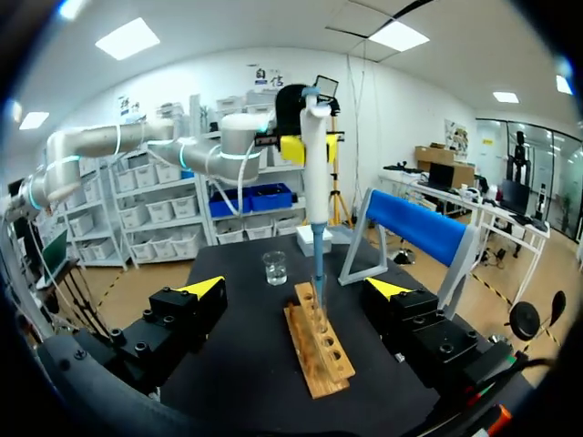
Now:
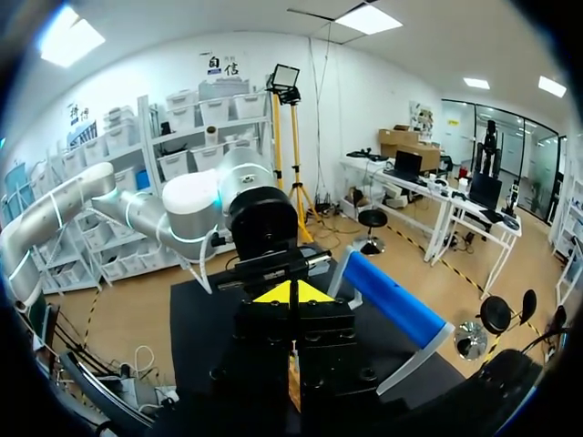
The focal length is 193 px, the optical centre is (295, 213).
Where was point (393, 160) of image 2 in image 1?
[427, 174]
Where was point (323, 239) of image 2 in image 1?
hidden
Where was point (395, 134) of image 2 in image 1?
[431, 151]
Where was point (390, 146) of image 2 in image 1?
[426, 162]
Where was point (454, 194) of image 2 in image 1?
[484, 201]
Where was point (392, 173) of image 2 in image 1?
[425, 184]
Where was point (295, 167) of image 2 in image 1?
[334, 174]
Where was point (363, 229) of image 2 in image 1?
[396, 241]
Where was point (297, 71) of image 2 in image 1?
[336, 83]
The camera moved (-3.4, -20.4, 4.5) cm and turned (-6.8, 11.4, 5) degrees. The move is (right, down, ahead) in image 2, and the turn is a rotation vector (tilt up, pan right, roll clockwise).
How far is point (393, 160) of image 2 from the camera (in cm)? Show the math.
In image 1: (427, 174)
Lens distortion: too large to triangulate
Depth by eye ≈ 217.1 cm
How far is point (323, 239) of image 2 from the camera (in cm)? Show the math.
In image 1: hidden, so can't triangulate
Depth by eye ≈ 224.1 cm
